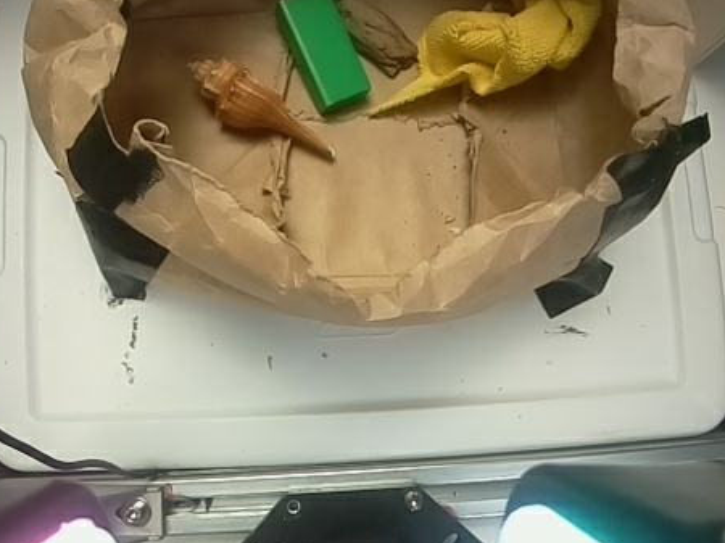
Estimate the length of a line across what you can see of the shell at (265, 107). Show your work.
Physical size ≈ 2.5 cm
Endpoints: (247, 133), (276, 94)
Apparent size = √((276 − 247)² + (133 − 94)²) = 49 px
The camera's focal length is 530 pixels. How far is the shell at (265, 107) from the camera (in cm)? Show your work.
Distance = focal length × physical size ÷ apparent size = 530 × 2.5 ÷ 49 = 27.0 cm
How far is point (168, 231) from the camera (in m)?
0.18
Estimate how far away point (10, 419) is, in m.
0.29
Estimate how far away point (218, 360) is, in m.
0.28
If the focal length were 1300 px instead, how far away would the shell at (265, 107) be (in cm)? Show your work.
Distance = focal length × physical size ÷ apparent size = 1300 × 2.5 ÷ 49 = 66.3 cm
